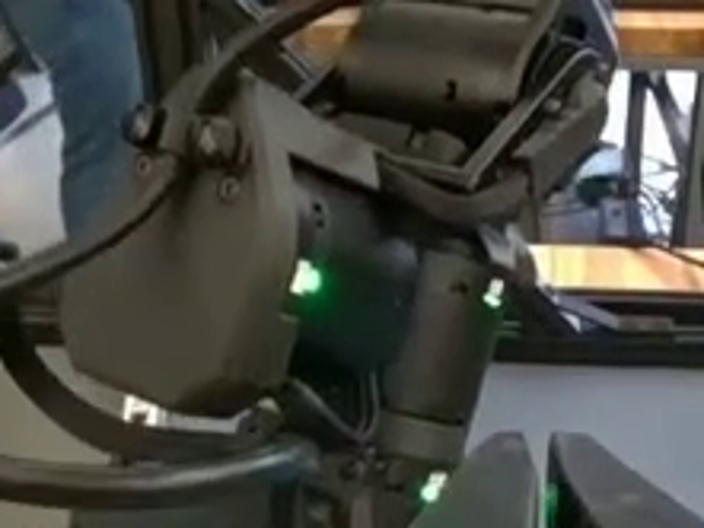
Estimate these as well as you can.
What distance separates the surface at (27, 71) from the camera? No need to be exact. Tell me briefly.
=> Roughly 2.33m from the viewpoint.
What distance separates the surface at (641, 520) from the camera? No need to be exact. Tell me briefly.
=> Roughly 0.08m from the viewpoint.
What distance separates the surface at (109, 233) from the camera? No need to be exact. Tell me briefly.
=> Roughly 0.23m from the viewpoint.
What distance separates the surface at (520, 103) from the camera? No need to be exact. Tell me briefly.
=> Roughly 0.26m from the viewpoint.
What distance separates the surface at (625, 262) from the camera? No need to be exact. Tell me briefly.
=> Roughly 0.72m from the viewpoint.
